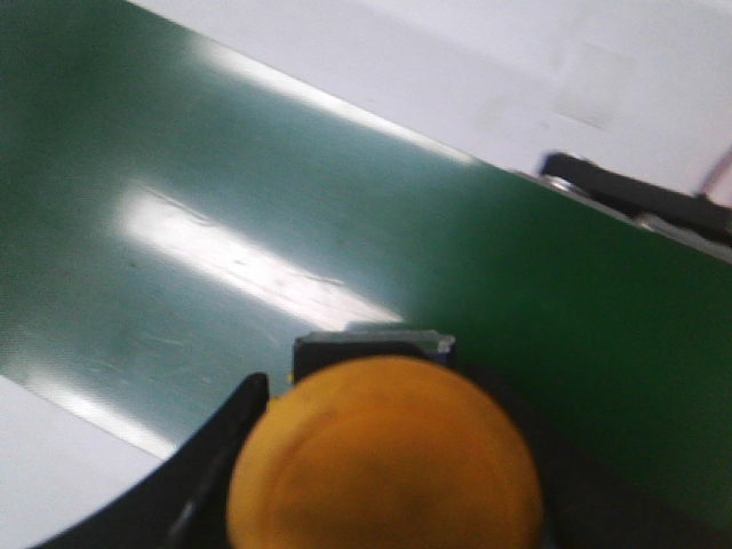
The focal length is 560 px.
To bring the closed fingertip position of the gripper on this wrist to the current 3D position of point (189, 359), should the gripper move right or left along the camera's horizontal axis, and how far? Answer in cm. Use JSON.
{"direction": "left", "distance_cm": 6.6}

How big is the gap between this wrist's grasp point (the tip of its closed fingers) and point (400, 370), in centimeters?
4.1

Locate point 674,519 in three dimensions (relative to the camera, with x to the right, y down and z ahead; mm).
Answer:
(34, 28, 62)

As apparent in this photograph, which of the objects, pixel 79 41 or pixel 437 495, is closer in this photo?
pixel 437 495

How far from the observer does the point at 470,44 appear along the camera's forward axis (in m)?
0.294

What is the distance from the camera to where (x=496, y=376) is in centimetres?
10.6

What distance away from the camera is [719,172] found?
27.5 centimetres

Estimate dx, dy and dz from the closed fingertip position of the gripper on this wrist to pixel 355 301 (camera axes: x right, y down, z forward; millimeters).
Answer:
(-6, -17, 89)

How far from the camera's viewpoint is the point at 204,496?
70mm

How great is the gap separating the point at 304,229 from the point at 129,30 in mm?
107

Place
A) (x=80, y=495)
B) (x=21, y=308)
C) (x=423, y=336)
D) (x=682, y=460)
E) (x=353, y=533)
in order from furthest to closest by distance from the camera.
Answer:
1. (x=80, y=495)
2. (x=21, y=308)
3. (x=682, y=460)
4. (x=423, y=336)
5. (x=353, y=533)

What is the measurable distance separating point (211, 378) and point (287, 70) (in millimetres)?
171

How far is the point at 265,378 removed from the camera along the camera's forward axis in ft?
0.354

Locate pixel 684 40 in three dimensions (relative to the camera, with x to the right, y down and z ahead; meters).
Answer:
(0.163, -0.112, 0.288)

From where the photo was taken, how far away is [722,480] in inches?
7.48

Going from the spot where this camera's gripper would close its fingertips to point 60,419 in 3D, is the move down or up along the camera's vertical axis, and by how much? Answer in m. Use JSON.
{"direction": "down", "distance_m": 0.046}

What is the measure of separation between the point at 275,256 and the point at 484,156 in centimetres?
13.1

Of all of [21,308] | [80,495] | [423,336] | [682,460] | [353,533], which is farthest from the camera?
[80,495]

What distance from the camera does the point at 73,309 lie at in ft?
0.695

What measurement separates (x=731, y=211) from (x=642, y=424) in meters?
0.087

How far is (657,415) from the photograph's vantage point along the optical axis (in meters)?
0.194

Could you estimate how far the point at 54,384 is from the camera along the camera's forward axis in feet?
0.685

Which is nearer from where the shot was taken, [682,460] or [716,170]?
[682,460]

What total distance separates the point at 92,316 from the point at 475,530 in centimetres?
18.6

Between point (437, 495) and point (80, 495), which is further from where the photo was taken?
point (80, 495)

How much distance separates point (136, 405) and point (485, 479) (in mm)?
166

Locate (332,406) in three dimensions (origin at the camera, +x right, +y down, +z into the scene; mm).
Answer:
(-4, 19, 74)
